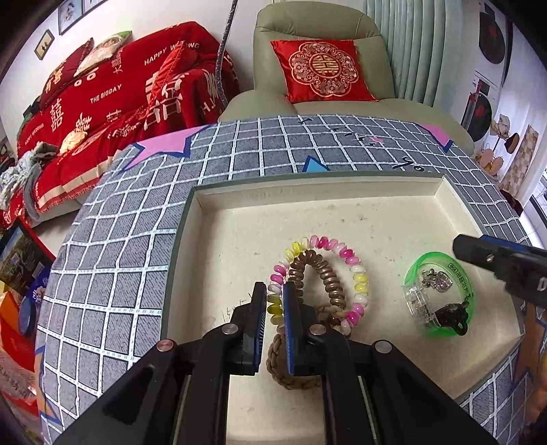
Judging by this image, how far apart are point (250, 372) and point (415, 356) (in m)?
0.127

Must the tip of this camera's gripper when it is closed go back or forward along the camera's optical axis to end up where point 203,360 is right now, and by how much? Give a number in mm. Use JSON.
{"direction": "back", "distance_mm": 74}

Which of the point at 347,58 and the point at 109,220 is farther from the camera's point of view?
the point at 347,58

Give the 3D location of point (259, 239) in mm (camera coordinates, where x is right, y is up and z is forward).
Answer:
(-14, -5, 182)

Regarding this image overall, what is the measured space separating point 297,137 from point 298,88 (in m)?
0.623

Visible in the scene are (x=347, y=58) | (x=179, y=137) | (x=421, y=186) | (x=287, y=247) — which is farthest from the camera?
(x=347, y=58)

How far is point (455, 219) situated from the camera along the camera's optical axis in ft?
0.585

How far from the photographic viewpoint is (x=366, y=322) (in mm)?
131

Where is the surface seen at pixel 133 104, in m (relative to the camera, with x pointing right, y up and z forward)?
(-0.912, 0.830, 0.928)

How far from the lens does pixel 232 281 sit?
0.159m

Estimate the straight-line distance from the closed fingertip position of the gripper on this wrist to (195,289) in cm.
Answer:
6.6

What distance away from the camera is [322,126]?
0.330 meters

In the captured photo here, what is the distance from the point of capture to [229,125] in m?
0.349

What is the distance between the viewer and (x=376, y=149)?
27.9cm

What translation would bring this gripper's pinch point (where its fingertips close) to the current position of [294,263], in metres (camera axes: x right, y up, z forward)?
(0.013, 0.016, 0.008)

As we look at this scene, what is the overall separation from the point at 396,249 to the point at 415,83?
3.910 ft

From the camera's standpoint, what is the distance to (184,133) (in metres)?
0.351

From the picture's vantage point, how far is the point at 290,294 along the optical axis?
10.3 cm

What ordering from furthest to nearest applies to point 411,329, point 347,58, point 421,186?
point 347,58
point 421,186
point 411,329

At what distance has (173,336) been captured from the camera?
112 mm

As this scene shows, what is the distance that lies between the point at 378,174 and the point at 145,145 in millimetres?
421

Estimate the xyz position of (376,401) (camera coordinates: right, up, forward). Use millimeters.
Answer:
(32, -52, 45)

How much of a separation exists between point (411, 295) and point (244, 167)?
22.9 cm

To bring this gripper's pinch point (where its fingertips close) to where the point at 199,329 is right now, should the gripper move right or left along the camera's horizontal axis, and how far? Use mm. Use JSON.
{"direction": "left", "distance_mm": 55}

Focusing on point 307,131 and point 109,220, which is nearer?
point 109,220

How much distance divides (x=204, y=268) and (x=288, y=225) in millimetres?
83

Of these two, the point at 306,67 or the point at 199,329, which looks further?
the point at 306,67
